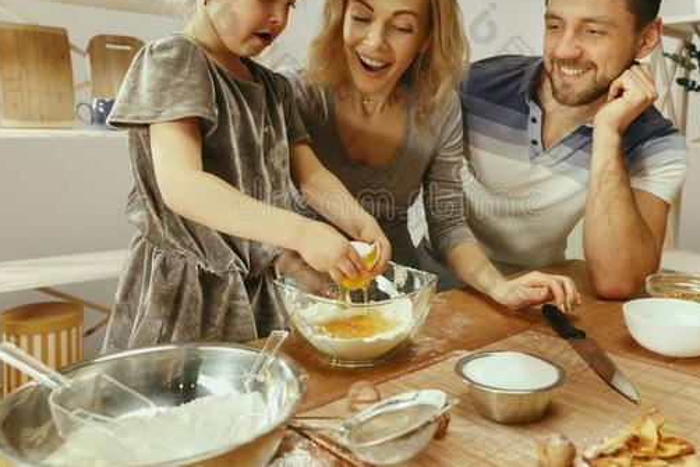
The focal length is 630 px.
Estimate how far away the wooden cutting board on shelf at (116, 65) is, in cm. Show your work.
Opposite edges: (129, 35), (93, 98)
True size across the line of sight ≈ 24.9 cm
Apparent size = √((129 - 93)² + (98 - 35)²) = 73 px
Depth = focal length × true size / apparent size = 630 × 24.9 / 73 = 214.9 cm
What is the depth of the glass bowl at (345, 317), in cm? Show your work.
Opposite edges: (276, 288), (436, 288)
True size across the line of sight ≈ 22.1 cm
Apparent size = 436 - 276 = 160 px
Depth = focal length × true size / apparent size = 630 × 22.1 / 160 = 87.0 cm
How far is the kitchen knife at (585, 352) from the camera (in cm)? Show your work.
Opposite edges: (542, 305), (639, 400)
True size across the line of sight ≈ 19.5 cm
Apparent size = √((639 - 542)² + (400 - 305)²) = 136 px
Depth = focal length × true size / apparent size = 630 × 19.5 / 136 = 90.3 cm
